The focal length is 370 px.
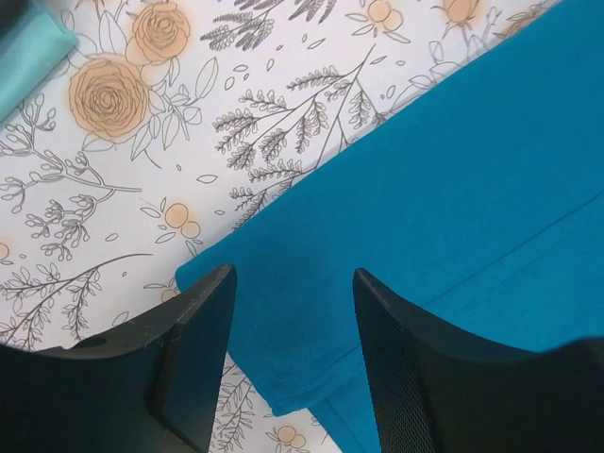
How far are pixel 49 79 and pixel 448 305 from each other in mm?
226

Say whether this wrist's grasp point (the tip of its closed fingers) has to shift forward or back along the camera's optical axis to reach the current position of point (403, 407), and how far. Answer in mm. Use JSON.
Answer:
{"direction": "back", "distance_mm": 71}

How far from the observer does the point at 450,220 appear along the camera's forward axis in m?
0.18

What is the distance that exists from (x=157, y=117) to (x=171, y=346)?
0.446 ft

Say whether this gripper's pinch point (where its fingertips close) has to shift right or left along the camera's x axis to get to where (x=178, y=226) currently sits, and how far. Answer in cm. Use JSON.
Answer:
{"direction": "left", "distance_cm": 5.7}

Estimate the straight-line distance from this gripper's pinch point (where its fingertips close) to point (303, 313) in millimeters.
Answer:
43

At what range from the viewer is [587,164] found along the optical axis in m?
0.18

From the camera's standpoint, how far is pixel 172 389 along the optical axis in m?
0.08

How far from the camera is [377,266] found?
0.18 m

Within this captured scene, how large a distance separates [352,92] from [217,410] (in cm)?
17.8

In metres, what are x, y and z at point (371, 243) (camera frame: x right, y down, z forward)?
(0.037, 0.007, 0.181)

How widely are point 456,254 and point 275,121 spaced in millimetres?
110

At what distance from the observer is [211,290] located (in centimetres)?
11.4

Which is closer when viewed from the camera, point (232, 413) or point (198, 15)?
point (198, 15)

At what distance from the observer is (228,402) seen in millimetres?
197

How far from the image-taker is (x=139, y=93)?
17.8 cm

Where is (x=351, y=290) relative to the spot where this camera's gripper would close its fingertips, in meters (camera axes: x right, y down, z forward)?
(0.030, 0.012, 0.035)

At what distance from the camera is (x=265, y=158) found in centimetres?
18.2

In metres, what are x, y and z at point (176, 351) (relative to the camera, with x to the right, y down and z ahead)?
(-0.026, 0.026, 0.079)

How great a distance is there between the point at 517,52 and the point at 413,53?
0.05 metres

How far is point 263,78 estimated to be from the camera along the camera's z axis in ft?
0.58

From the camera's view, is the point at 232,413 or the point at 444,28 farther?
the point at 232,413

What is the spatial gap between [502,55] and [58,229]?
0.761 ft

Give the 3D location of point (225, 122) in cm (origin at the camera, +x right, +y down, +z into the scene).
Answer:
(-3.4, -5.2, 18.0)
